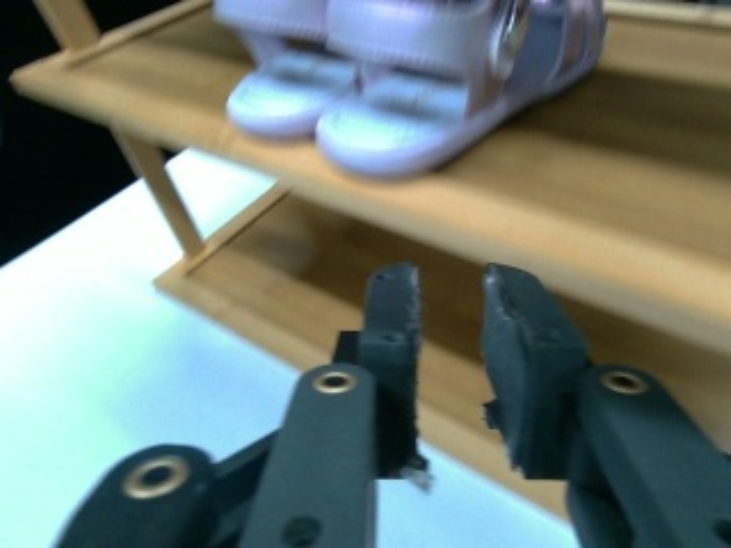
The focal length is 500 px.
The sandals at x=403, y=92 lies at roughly 19.9 cm from the camera.
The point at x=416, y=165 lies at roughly 17.6 cm from the camera.
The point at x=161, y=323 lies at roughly 41.8 cm from the camera.
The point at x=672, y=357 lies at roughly 31.3 cm from the camera.
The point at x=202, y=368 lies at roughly 37.9 cm from the camera.
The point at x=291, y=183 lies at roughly 19.7 cm from the camera.
